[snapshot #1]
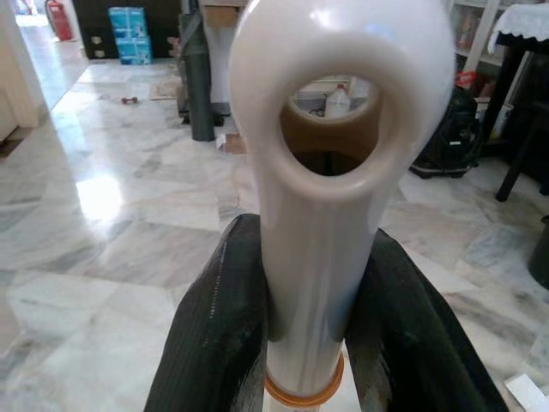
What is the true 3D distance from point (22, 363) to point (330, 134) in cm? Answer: 108
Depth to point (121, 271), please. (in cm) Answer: 110
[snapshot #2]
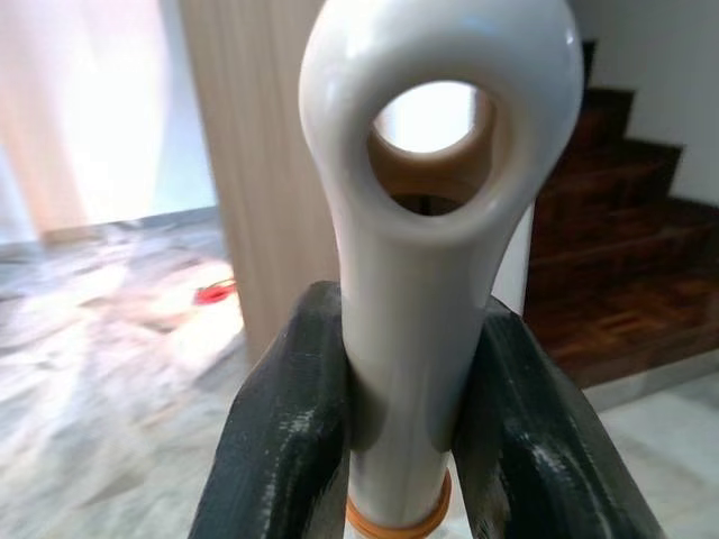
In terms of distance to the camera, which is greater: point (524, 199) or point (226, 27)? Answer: point (226, 27)
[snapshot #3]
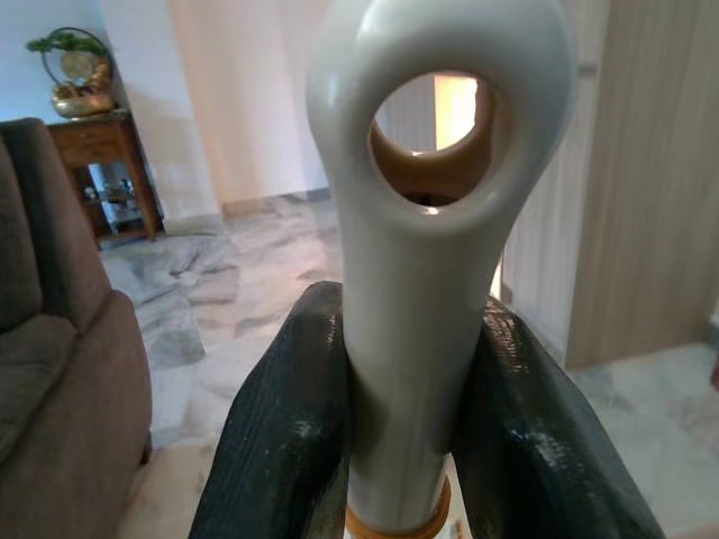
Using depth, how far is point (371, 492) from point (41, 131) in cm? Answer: 101
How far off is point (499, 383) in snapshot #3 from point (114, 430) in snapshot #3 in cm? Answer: 96
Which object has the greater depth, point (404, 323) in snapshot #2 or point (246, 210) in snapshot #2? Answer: point (246, 210) in snapshot #2
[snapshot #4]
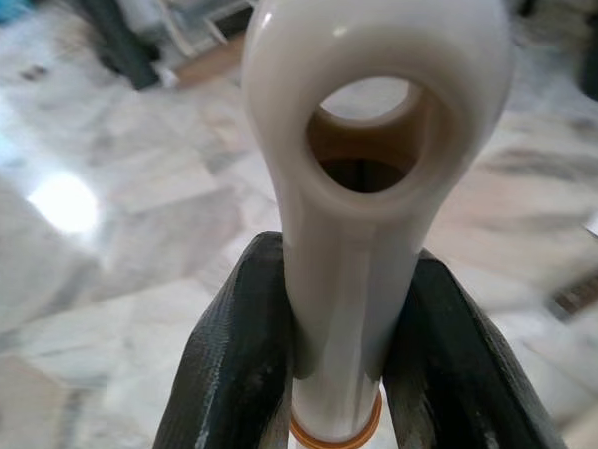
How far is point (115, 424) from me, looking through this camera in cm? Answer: 86
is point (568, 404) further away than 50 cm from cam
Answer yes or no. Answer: yes
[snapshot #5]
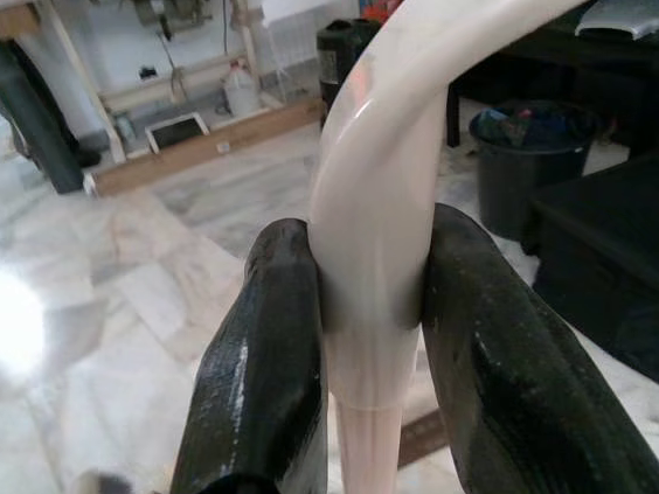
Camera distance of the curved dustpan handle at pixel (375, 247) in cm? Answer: 7
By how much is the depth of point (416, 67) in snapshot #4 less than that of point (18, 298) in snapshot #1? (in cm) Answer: 93
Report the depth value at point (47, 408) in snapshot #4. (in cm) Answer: 91
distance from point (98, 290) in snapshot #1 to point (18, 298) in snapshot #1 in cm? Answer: 21
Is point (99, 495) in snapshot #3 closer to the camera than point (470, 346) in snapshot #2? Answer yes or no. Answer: no
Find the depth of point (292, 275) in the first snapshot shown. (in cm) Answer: 6
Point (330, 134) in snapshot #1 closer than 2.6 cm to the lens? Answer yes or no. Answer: no
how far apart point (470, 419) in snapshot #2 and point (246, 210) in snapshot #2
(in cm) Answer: 109
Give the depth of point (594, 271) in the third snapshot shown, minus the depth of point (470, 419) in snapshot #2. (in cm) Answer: 104
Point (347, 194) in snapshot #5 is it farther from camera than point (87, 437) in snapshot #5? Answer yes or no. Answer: no
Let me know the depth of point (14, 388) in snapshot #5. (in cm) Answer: 111
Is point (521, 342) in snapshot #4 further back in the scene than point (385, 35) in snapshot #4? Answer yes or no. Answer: yes
